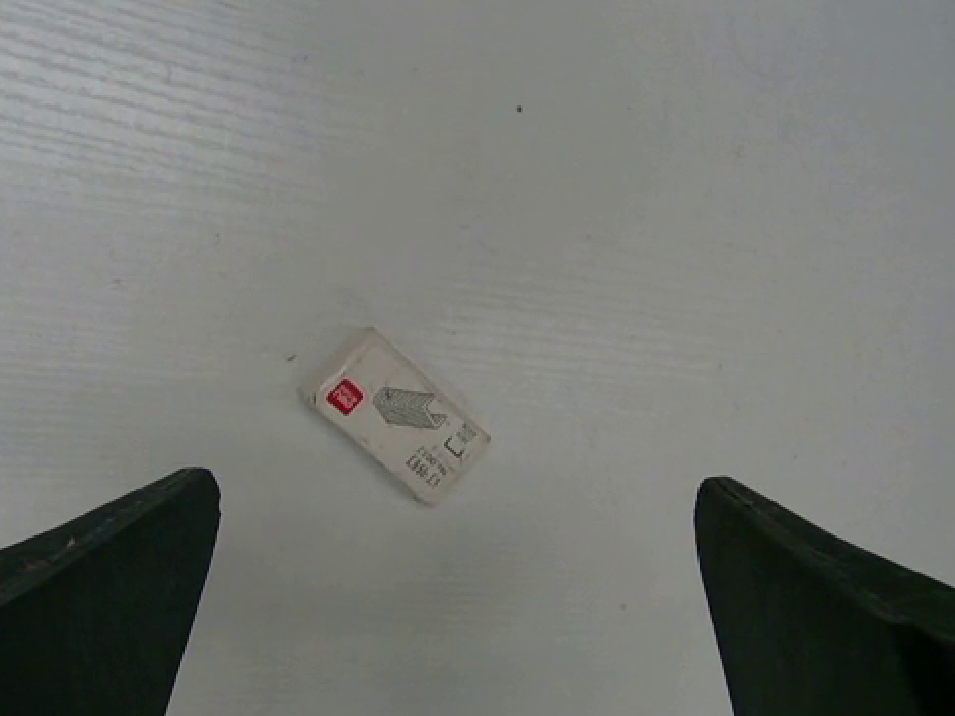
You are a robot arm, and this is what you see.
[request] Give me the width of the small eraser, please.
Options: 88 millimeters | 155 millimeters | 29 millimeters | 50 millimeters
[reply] 29 millimeters
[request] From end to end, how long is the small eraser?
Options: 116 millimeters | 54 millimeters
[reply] 54 millimeters
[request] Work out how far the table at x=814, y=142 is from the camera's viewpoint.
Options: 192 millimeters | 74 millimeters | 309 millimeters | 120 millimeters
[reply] 309 millimeters
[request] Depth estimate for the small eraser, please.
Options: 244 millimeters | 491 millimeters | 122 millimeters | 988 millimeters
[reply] 244 millimeters
